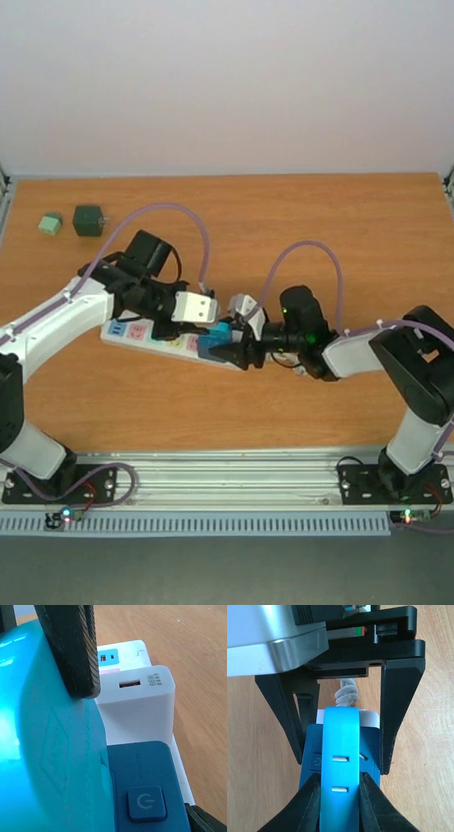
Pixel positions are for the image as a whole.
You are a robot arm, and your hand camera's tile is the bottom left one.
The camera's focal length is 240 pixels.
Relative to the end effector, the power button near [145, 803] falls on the right.
